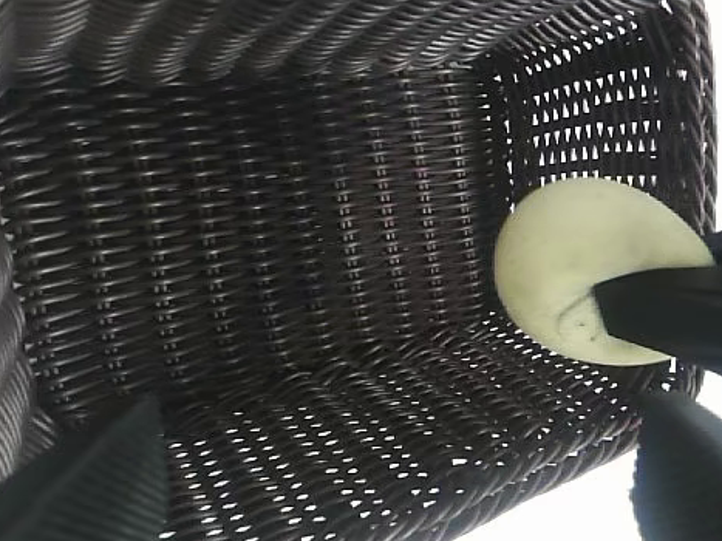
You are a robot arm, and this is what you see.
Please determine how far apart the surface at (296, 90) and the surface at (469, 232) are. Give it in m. Best guess: 0.100 m.
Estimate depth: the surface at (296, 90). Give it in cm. 30.0 cm.
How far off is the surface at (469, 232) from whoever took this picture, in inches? That's 13.7 in.
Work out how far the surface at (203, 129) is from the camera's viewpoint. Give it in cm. Close to 27.9 cm.
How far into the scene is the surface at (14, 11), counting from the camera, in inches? I'd estimate 7.1 in.
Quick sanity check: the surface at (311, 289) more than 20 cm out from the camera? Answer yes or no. yes
